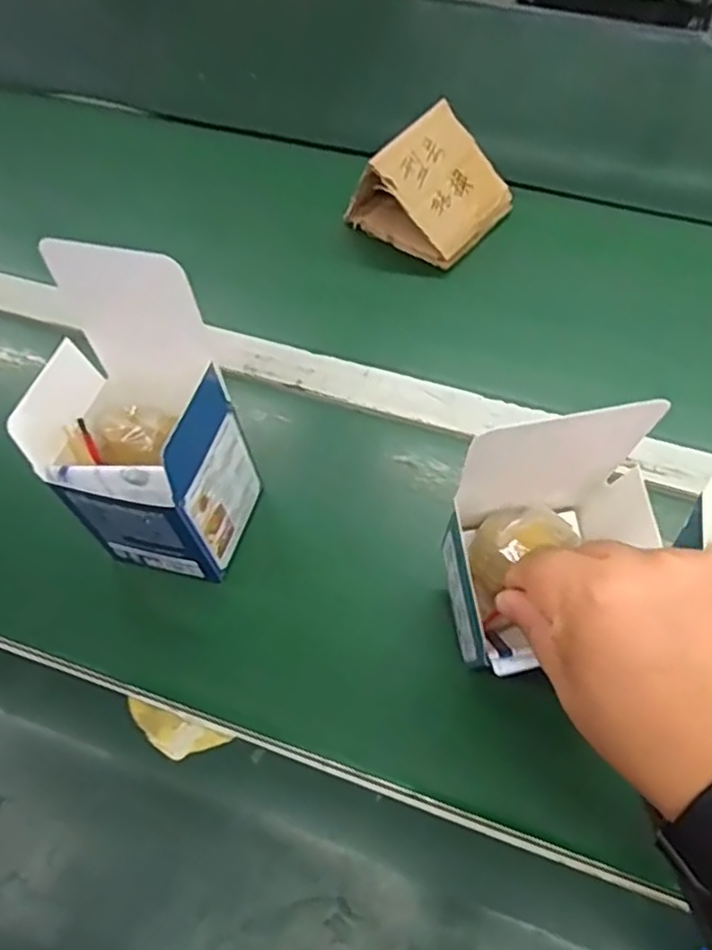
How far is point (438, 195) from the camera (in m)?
0.541
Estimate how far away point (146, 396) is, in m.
0.350
